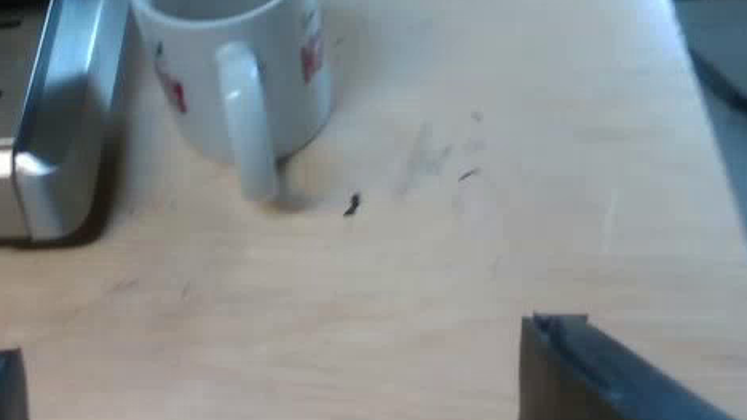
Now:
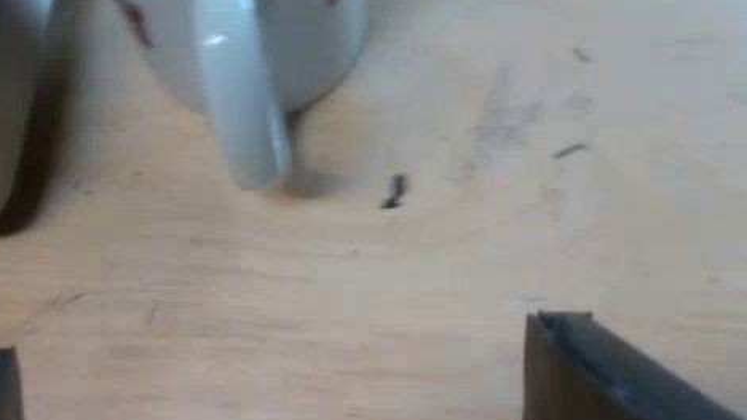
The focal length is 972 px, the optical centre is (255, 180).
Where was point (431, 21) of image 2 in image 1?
[376, 99]
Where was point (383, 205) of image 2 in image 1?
[345, 213]
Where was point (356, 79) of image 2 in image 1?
[325, 137]
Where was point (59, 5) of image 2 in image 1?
[117, 95]
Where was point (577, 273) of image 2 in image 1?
[474, 252]
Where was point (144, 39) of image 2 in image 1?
[182, 106]
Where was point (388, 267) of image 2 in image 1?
[349, 254]
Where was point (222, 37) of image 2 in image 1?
[240, 92]
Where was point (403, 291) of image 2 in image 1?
[359, 268]
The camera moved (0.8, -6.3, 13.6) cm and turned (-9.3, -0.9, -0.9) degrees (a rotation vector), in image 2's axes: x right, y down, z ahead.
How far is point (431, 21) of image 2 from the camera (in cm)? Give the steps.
In image 1: (376, 99)
Lens distortion: small
Corrected for the turn = (376, 99) rotated by (9.3, 0.9, 0.9) degrees = (398, -62)
Shift in y = -62 - 21 = -83 px
Pixels from centre = -62 - 180 = -242 px
Depth = (focal length · move down - pixels from centre · move ahead) / shift = (972 · (-6.3) - (-242) · 13.6) / (-83) = (-6123.6 - (-3291.2)) / (-83) = -2832.4 / (-83) = 34.1 cm
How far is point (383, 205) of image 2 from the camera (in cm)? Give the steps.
In image 1: (345, 213)
Lens distortion: small
Corrected for the turn = (345, 213) rotated by (9.3, 0.9, 0.9) degrees = (362, 56)
Shift in y = 56 - 205 = -149 px
Pixels from centre = 56 - 180 = -124 px
Depth = (focal length · move down - pixels from centre · move ahead) / shift = (972 · (-6.3) - (-124) · 13.6) / (-149) = (-6123.6 - (-1686.4)) / (-149) = -4437.2 / (-149) = 29.8 cm
